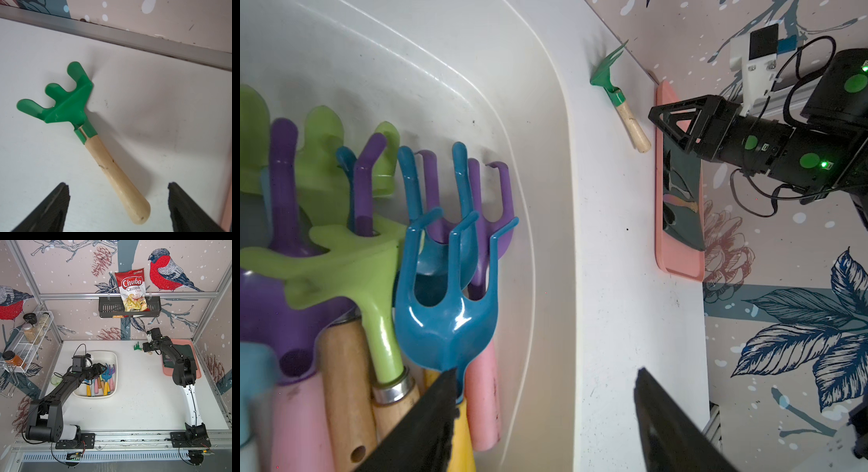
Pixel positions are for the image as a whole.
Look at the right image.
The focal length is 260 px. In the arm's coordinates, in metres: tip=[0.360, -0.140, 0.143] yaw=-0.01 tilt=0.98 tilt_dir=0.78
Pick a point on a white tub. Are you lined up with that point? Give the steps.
White tub: at (519, 122)
Where the gripper would land, going straight down: (437, 341)
Error right in the image ≈ 0.058 m
Error up in the image ≈ 0.153 m
Image right, in the arm's axes = (cos(yaw), sin(yaw)) = (cos(-0.01), sin(-0.01)) = (1.000, -0.010)
Image up, in the arm's axes = (-sin(yaw), cos(yaw)) = (0.010, 1.000)
Move = error right × image right + error up × image up = 0.058 × (1.000, -0.010) + 0.153 × (0.010, 1.000) = (0.060, 0.152) m
Goal = tip + move = (0.360, -0.140) + (0.060, 0.152) = (0.420, 0.012) m
Distance to move = √(0.060² + 0.152²) = 0.163 m
Lined up (within 0.02 m)? 0.163 ≥ 0.02, so no
